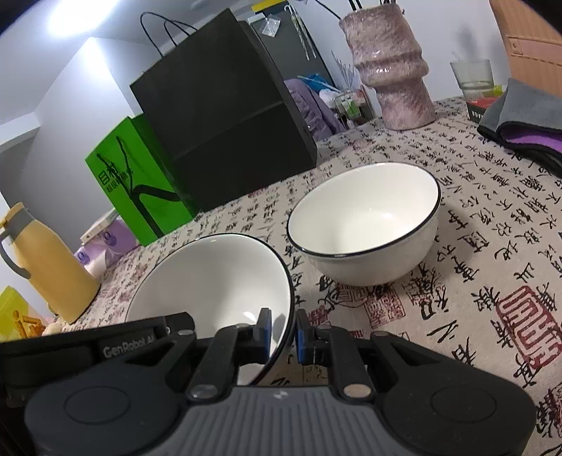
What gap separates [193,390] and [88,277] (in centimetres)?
65.5

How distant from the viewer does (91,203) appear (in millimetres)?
2728

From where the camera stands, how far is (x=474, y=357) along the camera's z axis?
4.45 inches

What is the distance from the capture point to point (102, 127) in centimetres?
221.1

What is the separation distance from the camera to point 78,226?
2.885 m

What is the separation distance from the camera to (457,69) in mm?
319

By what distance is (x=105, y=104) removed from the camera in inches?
81.10

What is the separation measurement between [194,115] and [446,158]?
16.49 inches

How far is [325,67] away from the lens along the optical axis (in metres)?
2.346

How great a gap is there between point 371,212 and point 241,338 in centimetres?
17.8

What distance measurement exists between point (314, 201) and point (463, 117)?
40.3 centimetres

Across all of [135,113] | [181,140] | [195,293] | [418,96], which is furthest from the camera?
[135,113]

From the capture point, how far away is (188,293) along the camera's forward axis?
0.580 feet

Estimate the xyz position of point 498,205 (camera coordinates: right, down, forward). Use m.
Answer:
(0.205, -0.046, 0.181)

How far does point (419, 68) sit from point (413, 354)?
480mm

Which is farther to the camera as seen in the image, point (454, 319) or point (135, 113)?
point (135, 113)

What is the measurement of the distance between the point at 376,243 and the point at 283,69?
9.758 ft

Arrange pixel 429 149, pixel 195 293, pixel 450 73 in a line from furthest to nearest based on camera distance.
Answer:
pixel 450 73 > pixel 429 149 > pixel 195 293

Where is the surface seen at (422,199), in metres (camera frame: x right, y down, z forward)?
(0.106, -0.041, 0.174)

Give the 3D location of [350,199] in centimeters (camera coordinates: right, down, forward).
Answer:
(6.3, -5.0, 23.0)

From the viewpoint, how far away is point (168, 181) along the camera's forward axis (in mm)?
501

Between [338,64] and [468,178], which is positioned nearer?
[468,178]

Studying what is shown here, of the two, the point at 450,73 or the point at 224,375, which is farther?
the point at 450,73
